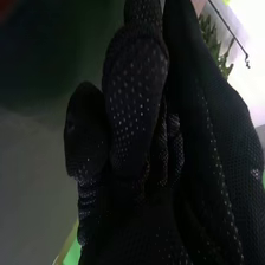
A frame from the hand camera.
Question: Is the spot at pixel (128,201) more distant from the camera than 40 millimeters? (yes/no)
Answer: Yes.

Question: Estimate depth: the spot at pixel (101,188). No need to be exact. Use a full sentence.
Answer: From where the picture was taken, the spot at pixel (101,188) is about 70 millimeters away.

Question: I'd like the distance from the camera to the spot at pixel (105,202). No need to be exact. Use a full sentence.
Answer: The range from the camera to the spot at pixel (105,202) is 69 millimeters.

